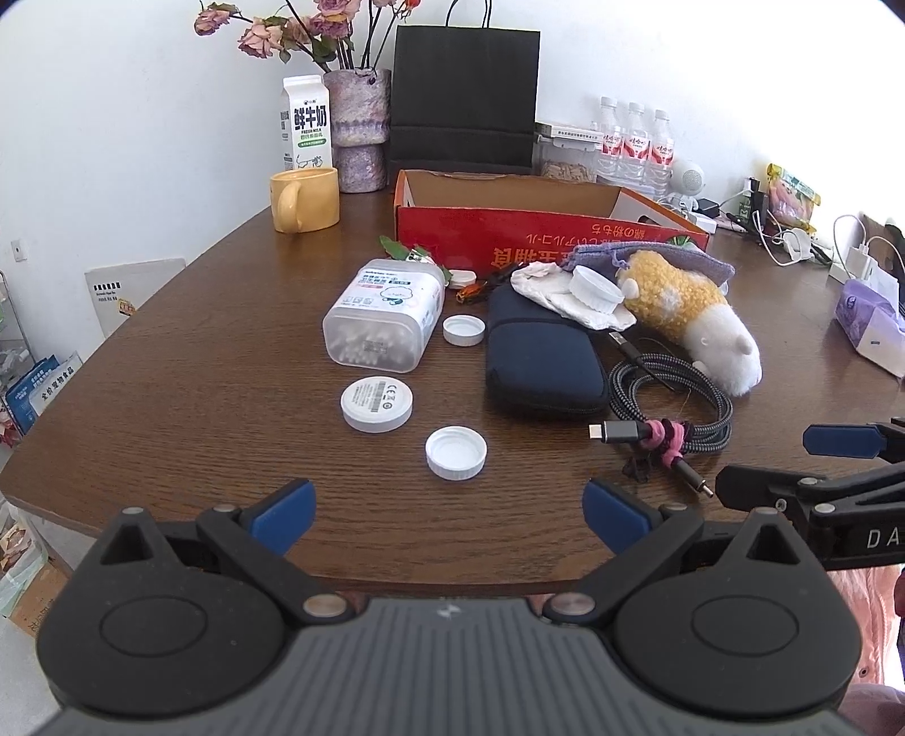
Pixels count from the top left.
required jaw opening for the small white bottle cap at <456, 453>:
3 centimeters
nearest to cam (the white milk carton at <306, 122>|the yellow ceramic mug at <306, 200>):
the yellow ceramic mug
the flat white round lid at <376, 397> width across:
4 centimeters
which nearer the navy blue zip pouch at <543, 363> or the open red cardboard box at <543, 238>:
the navy blue zip pouch
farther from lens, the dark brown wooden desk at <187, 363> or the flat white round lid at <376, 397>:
the dark brown wooden desk
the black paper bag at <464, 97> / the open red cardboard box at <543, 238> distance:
44 centimeters
